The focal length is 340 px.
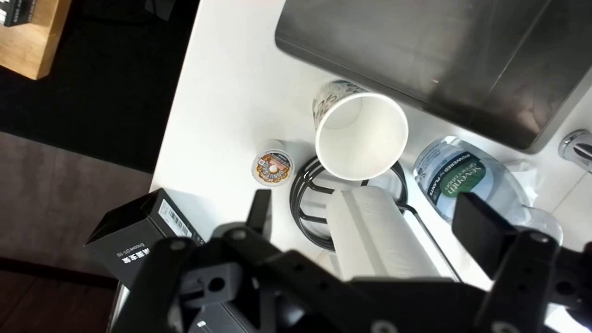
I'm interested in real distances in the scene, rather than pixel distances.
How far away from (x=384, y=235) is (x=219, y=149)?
8.82 inches

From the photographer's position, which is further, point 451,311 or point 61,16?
point 61,16

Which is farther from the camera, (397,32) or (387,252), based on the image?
(397,32)

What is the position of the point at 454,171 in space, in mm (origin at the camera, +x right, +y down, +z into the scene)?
(182, 4, 396)

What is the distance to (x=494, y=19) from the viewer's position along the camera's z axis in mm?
560

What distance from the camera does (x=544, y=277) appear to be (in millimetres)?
88

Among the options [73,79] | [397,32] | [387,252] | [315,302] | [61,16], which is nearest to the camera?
[315,302]

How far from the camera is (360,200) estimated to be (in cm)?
39.6

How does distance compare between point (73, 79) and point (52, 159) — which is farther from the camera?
point (52, 159)

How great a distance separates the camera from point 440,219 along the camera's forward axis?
520 millimetres

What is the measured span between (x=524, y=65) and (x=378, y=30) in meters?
0.27

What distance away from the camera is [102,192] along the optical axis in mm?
1463

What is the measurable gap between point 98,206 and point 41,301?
473mm

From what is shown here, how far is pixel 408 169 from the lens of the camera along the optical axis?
475 mm

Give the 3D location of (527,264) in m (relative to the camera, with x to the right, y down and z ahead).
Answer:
(0.063, 0.027, 0.094)

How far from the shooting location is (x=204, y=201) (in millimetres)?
461

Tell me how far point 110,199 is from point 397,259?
4.884ft

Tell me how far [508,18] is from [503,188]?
1.153 feet

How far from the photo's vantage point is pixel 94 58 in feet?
3.85

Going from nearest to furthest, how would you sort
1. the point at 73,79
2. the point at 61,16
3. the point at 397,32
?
1. the point at 61,16
2. the point at 397,32
3. the point at 73,79

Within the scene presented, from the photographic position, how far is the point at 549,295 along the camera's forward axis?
8.3cm

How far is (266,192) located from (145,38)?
121.5cm

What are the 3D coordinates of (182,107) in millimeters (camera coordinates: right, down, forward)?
(-136, -71, 397)
